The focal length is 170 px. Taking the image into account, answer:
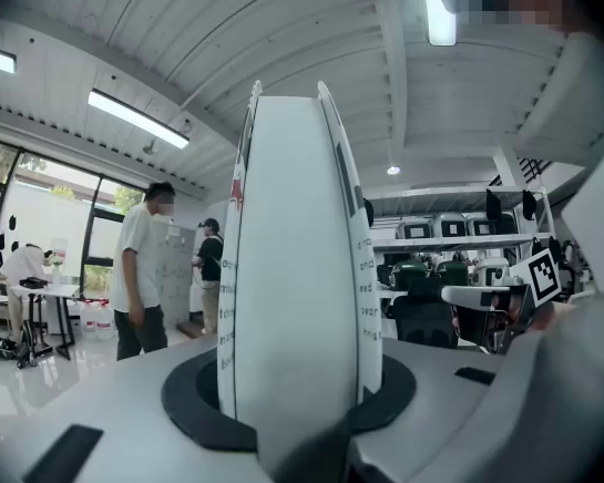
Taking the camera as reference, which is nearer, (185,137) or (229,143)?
(185,137)

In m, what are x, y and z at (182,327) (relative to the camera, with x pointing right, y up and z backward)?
(-2.047, -1.504, -2.283)

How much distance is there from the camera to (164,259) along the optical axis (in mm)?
2309

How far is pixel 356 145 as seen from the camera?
2162 millimetres

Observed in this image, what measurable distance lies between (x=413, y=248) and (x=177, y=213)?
4.08m

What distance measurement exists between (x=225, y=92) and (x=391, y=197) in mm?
1982

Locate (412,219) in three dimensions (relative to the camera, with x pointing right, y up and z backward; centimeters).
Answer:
(105.5, 20.5, -144.7)

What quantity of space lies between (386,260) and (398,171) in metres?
1.35

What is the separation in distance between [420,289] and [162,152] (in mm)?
3748

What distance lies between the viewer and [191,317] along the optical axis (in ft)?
8.72

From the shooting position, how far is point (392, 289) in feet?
4.59

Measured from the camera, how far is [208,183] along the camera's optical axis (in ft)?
10.53

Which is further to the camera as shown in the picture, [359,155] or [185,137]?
[359,155]

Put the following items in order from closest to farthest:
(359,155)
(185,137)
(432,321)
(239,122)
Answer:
(432,321), (185,137), (239,122), (359,155)

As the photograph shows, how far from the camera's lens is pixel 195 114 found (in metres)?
1.33

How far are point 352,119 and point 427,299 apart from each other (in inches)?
79.96

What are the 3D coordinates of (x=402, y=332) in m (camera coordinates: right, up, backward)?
(0.741, -0.657, -1.038)

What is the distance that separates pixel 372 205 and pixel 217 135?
195.3cm

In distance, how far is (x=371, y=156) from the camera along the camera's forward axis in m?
2.11

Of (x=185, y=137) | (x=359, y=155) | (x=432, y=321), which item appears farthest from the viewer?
(x=359, y=155)

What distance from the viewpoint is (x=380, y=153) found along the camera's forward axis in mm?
2063

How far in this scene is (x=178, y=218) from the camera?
3.00 m
